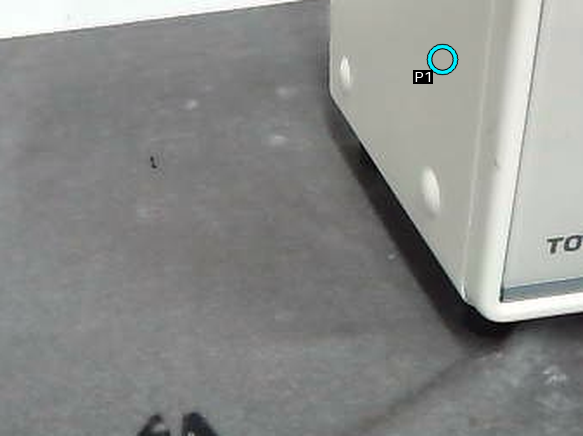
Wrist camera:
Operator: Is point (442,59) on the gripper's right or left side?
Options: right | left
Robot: right
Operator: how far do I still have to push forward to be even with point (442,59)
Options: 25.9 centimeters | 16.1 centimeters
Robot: 16.1 centimeters
